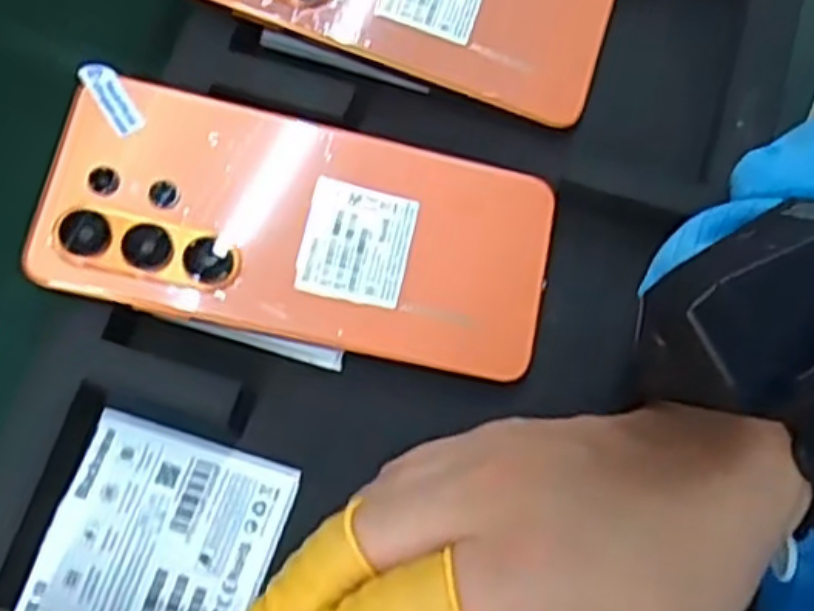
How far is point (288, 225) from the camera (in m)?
0.320
